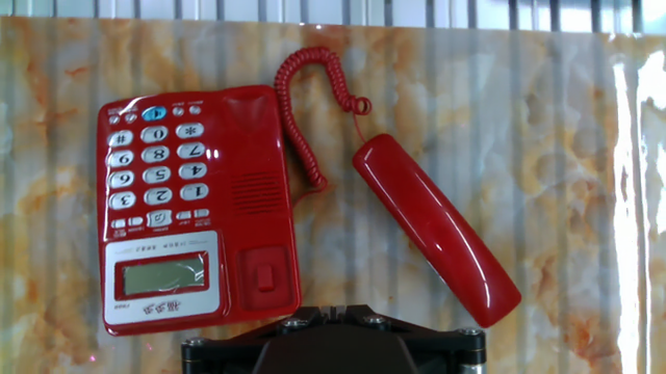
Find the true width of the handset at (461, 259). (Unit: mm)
About 47mm.
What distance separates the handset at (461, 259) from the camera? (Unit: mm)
The depth is 415mm.
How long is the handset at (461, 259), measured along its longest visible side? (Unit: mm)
Roughly 198mm at its longest.
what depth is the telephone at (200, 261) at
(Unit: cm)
The telephone at (200, 261) sits about 38.8cm away.
